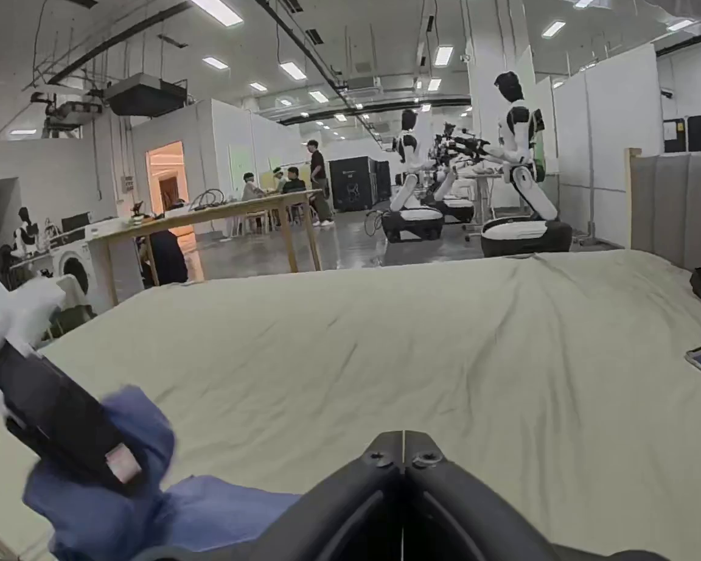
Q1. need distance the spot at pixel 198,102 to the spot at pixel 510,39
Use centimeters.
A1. 616.5

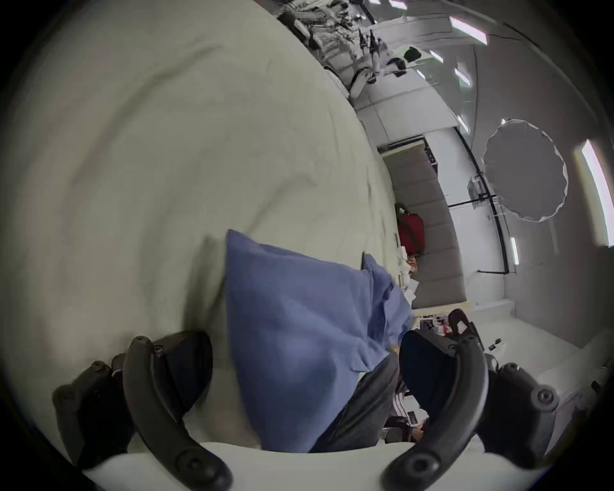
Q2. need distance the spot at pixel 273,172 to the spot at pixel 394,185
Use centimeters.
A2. 122.4

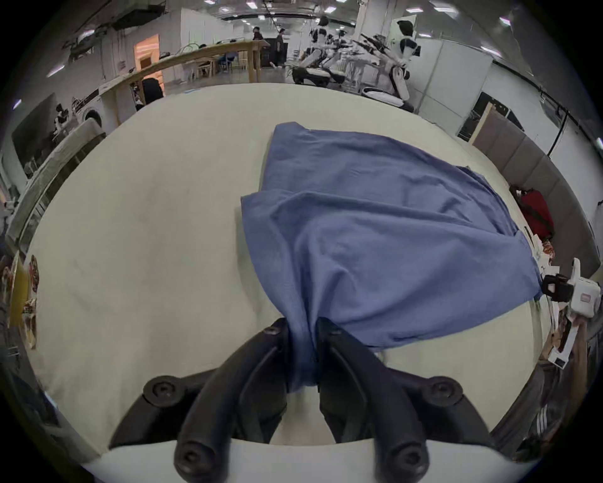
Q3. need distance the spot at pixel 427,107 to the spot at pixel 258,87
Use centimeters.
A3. 310.7

